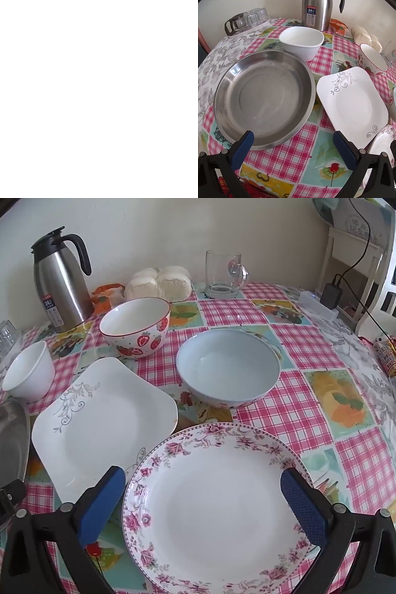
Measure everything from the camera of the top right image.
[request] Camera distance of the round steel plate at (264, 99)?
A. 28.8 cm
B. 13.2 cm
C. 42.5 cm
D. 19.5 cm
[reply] D
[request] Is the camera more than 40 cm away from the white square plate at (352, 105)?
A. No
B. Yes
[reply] A
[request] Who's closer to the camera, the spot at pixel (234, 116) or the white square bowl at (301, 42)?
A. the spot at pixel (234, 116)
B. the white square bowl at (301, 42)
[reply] A
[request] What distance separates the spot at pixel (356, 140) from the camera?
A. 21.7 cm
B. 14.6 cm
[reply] B
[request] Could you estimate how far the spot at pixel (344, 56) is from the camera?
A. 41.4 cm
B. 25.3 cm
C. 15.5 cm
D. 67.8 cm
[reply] B
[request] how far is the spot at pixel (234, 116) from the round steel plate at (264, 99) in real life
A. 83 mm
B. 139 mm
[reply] A
